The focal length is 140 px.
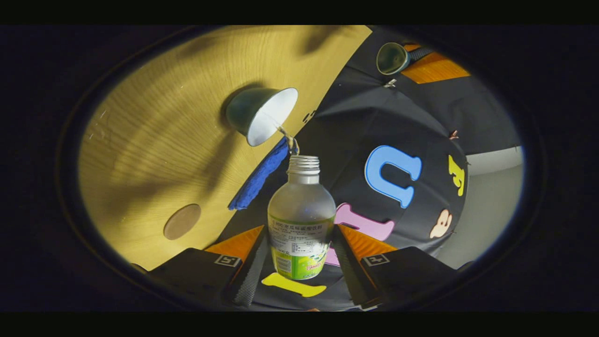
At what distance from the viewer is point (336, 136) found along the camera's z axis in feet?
2.121

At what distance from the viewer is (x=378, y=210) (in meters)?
0.537

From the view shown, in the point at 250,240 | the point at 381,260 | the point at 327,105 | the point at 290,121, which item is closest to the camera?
the point at 381,260

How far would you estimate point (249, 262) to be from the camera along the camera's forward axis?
0.074 m

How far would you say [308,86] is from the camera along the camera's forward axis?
0.300 m

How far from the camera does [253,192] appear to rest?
18.45 inches

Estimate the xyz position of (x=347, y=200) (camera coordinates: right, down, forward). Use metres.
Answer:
(0.197, 0.094, 0.552)

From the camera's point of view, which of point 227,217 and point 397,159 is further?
point 397,159

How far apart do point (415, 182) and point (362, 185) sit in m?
0.356

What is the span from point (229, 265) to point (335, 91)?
835 mm

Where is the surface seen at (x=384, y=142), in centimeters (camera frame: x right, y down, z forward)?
(43.4, -21.4, 60.4)

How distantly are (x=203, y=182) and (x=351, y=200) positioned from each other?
1.722 ft

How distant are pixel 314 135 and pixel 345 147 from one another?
161mm

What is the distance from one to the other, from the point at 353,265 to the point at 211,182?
248 millimetres

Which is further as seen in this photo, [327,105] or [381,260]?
[327,105]

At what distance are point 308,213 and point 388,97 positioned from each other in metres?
0.771

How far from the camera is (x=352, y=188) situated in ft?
1.858

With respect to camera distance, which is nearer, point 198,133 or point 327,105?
point 198,133

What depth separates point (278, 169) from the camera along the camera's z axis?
1.935ft

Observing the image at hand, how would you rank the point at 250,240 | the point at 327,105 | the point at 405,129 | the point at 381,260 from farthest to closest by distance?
the point at 327,105 > the point at 405,129 > the point at 250,240 > the point at 381,260

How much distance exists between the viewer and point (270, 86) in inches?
6.56

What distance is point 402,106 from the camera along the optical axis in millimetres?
461

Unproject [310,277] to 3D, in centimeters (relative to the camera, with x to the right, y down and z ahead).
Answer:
(1.2, 12.5, 12.0)
